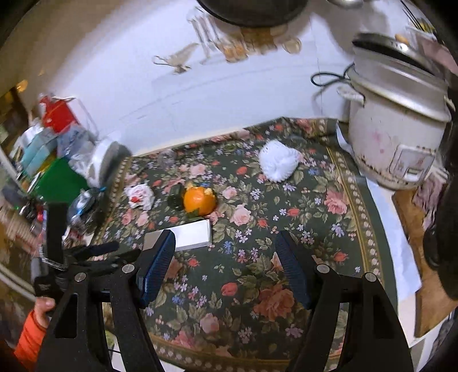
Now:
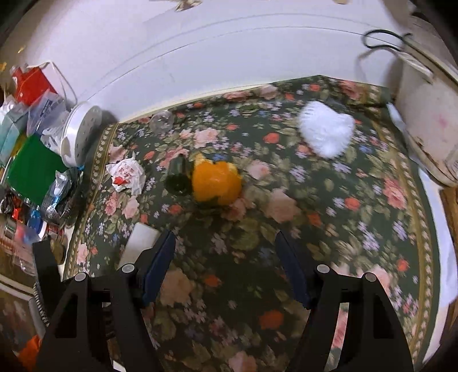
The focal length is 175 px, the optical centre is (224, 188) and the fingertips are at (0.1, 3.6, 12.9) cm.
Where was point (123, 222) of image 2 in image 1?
[136, 229]
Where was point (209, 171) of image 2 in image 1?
[193, 193]
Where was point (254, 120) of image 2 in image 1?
[232, 157]
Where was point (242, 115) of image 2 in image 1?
[224, 154]
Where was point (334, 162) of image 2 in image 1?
[284, 184]
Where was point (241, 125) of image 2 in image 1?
[222, 161]
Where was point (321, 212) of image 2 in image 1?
[268, 218]
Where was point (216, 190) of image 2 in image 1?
[198, 205]
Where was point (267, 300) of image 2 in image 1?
[226, 275]
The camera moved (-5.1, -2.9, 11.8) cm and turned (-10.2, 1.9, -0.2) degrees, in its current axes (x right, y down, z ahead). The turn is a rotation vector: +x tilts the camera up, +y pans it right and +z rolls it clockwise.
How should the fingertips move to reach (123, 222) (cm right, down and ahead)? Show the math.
Match in image 1: (136, 229)
Lens distortion: too large to triangulate
Estimated depth ≈ 26.4 cm
Right of the camera ≈ -17.6 cm
Down from the camera ≈ 5.9 cm
From the fingertips = (right, down, depth) − fingertips = (-17.6, 5.9, 26.4) − (0.1, 3.6, 12.9) = (-17.7, 2.3, 13.5) cm
Between the fingers? no
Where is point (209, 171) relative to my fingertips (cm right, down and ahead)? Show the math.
Match in image 1: (193, 193)
Lens distortion: small
Corrected for the turn = (193, 193) rotated by (10.2, -1.9, 0.2) degrees = (187, 161)
Parallax in x = 187 − 209 = -22 px
Pixels from centre = 187 − 224 = -37 px
Depth = (focal length × move right − pixels from centre × move ahead) ÷ parallax = (175 × (-5.1) − (-37) × 11.8) ÷ (-22) = (-892.5 − (-436.6)) ÷ (-22) = -455.9 ÷ (-22) = 20.7 cm
Right of the camera = (x − centre x) × depth ÷ focal length = (209 − 224) × 20.7 ÷ 175 = -1.8 cm
Down from the camera = (y − centre y) × depth ÷ focal length = (171 − 188) × 20.7 ÷ 175 = -2.0 cm
From the fingertips = (right, down, depth) − fingertips = (-1.8, -2.0, 20.7) − (0.1, 3.6, 12.9) = (-1.9, -5.6, 7.8) cm
Between the fingers? no
